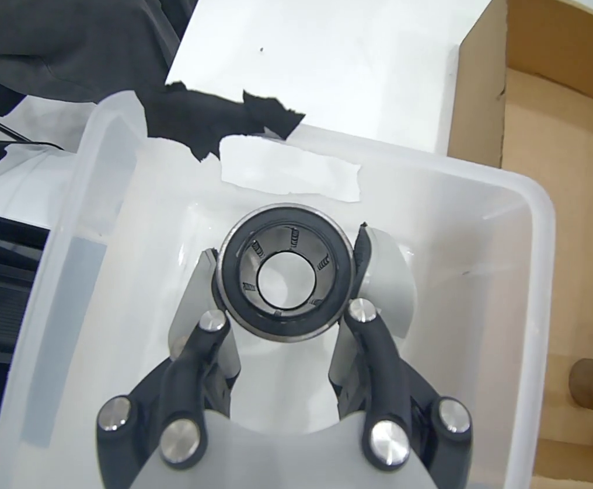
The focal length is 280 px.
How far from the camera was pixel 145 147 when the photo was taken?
13.7 centimetres

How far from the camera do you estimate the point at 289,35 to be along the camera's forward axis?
0.24 meters

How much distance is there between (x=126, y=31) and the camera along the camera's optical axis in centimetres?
33.2

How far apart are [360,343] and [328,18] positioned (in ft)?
0.94

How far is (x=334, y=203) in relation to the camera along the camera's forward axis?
17.2 cm

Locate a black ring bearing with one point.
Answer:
(236, 255)

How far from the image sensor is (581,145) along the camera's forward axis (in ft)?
0.76

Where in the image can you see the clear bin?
[539,314]

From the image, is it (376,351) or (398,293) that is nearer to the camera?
(376,351)

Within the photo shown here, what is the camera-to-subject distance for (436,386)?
15.3 centimetres

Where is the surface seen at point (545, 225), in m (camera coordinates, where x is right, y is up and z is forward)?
(0.105, 0.008, 0.112)

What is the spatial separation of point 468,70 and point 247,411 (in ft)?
1.00

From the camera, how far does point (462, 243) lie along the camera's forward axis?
15.7 centimetres

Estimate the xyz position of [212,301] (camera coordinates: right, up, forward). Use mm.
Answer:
(-31, -21, 99)

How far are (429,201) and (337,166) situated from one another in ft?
0.18

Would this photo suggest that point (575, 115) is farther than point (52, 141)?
No

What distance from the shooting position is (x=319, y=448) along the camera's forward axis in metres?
0.06

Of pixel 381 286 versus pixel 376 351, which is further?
pixel 381 286

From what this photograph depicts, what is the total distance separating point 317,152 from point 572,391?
0.26 m
